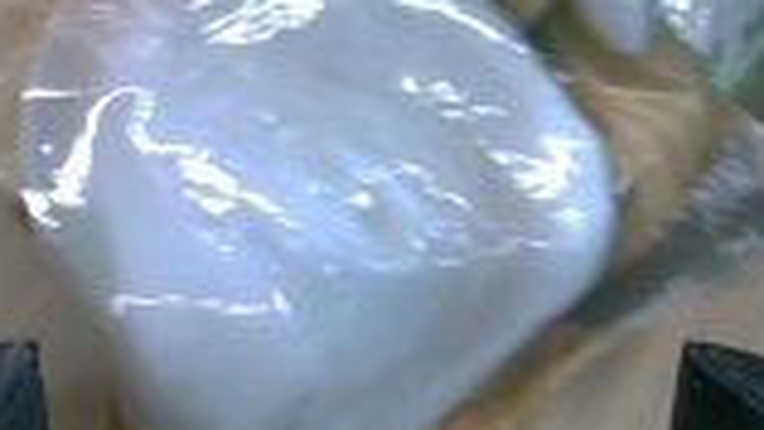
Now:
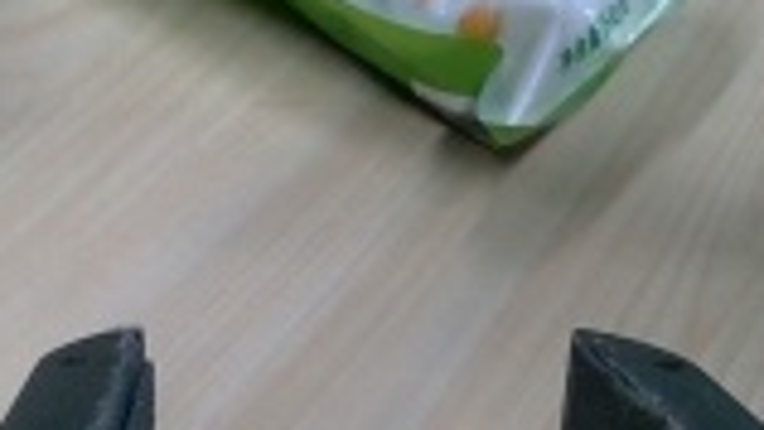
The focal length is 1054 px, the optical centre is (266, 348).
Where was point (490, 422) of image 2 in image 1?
out of view
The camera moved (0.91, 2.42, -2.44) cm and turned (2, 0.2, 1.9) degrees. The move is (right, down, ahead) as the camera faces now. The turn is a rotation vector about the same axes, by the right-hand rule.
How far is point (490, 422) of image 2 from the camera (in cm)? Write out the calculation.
Same point in image 1: out of view, so can't triangulate
Estimated depth ≈ 20.5 cm
